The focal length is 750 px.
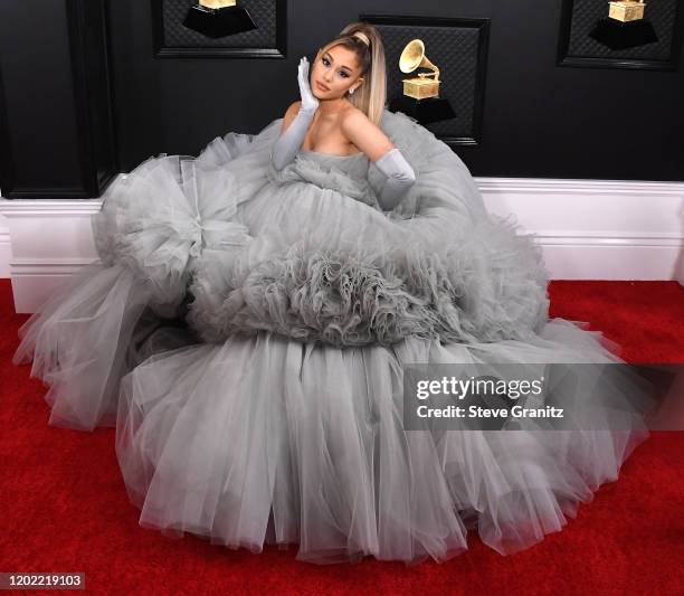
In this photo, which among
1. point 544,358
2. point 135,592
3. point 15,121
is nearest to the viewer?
point 135,592

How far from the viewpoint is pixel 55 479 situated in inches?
77.0

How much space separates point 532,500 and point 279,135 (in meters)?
1.29

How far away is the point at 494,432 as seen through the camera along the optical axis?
5.87 ft

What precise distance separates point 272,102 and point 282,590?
197 cm

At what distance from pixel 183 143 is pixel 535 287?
1.61 metres

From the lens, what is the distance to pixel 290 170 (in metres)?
2.24

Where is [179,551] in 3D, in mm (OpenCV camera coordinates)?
(-369, 576, 1701)

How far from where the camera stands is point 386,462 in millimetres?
1696

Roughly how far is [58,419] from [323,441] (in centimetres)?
93

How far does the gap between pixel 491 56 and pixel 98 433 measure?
206 cm

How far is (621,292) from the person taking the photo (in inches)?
126

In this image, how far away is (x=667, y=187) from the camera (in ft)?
10.6

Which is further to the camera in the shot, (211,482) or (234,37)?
(234,37)

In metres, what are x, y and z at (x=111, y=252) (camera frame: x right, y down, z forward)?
(-0.69, -0.14, 2.23)

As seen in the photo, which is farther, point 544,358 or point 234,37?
point 234,37

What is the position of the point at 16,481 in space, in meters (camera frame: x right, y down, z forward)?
(-0.84, 0.47, 1.94)

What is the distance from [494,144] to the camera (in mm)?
3137

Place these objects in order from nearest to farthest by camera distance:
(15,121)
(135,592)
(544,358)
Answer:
(135,592)
(544,358)
(15,121)

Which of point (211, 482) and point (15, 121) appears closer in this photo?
point (211, 482)

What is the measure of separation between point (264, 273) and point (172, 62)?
142 cm

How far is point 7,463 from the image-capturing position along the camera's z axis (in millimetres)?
2008

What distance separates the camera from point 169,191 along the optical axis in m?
2.14
